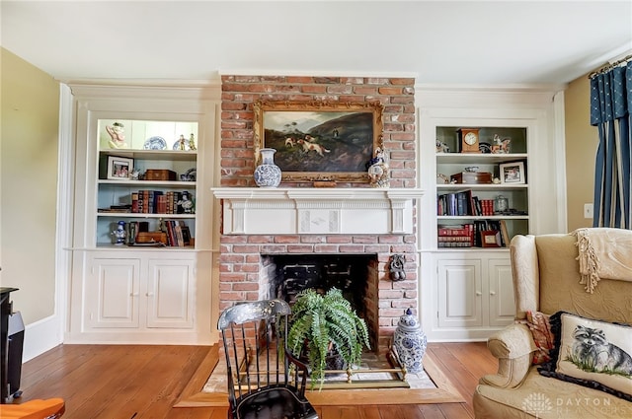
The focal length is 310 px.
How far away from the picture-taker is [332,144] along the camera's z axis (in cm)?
265

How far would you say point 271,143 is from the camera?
2645mm

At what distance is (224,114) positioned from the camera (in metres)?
2.63

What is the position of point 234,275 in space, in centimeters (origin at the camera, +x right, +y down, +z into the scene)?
(-67, 54, 251)

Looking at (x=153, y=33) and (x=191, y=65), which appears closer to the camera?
(x=153, y=33)

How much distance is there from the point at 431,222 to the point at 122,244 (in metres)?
2.98

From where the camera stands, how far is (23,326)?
7.02 ft

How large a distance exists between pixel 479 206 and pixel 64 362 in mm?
3911

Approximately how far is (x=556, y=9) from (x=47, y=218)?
4089mm

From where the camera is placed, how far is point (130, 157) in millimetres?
3080

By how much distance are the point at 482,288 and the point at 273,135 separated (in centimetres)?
241

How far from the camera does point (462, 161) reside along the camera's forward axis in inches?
125

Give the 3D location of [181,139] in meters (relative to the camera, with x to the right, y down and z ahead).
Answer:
(-1.31, -0.68, 2.97)

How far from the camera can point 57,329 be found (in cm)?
278

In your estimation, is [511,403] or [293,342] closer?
[511,403]

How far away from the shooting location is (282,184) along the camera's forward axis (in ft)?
8.63

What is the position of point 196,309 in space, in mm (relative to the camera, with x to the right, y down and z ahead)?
(-1104, 918, 2824)

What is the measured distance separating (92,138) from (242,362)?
2.45 meters

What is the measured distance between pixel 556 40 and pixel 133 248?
12.4 ft

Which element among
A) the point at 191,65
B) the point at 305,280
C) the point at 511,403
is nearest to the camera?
the point at 511,403

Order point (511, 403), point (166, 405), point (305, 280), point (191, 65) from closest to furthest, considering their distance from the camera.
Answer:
point (511, 403) → point (166, 405) → point (191, 65) → point (305, 280)

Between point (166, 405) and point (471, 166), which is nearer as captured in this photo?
point (166, 405)

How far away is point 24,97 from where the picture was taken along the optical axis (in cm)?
247
